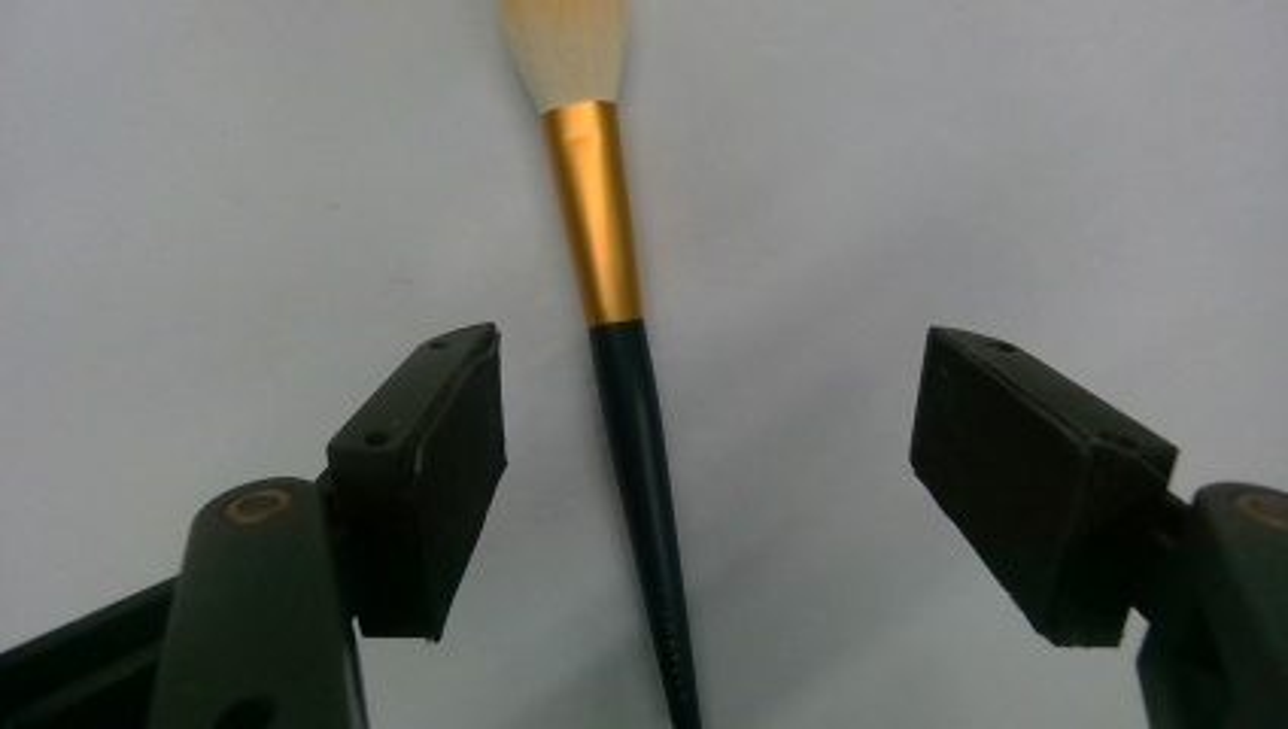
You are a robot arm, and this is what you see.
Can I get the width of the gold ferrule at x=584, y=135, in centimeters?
1.4 cm.
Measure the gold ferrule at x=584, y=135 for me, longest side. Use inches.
1.9 in.
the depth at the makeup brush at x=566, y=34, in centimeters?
13.8 cm.
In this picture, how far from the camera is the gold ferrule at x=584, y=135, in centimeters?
14.1 cm.
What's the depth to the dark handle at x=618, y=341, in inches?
5.7 in.
